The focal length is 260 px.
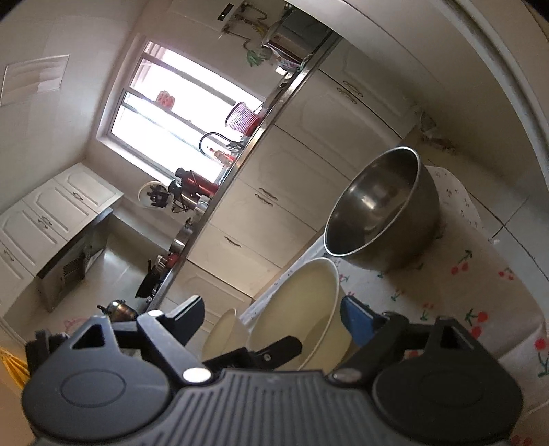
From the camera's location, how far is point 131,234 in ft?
6.511

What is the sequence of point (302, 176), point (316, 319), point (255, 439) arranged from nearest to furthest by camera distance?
point (255, 439) < point (316, 319) < point (302, 176)

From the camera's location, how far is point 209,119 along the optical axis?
1.838m

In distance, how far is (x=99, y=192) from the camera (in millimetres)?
1799

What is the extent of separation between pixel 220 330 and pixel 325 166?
115.1cm

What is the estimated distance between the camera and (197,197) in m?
1.901

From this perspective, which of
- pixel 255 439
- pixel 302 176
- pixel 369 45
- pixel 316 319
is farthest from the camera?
pixel 302 176

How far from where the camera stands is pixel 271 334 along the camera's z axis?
0.210 meters

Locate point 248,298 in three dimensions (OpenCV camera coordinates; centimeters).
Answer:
(-19.4, 44.7, 191.4)

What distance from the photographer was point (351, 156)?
126.3 cm

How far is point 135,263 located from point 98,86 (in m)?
1.604

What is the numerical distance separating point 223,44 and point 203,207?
1178mm

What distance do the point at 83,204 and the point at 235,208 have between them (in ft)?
4.201

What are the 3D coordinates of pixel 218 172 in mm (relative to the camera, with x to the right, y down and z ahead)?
(-460, -553, 2044)

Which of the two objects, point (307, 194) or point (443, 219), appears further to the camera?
point (307, 194)

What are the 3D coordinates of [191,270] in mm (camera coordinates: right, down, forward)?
(-590, 219, 1755)

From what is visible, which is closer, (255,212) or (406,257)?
(406,257)

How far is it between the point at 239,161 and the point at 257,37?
0.902 metres

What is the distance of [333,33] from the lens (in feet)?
3.021

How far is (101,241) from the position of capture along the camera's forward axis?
178.4cm

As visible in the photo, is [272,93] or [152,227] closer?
[272,93]

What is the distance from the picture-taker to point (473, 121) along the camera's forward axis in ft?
1.472

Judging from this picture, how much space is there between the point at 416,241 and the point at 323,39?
1.346 meters
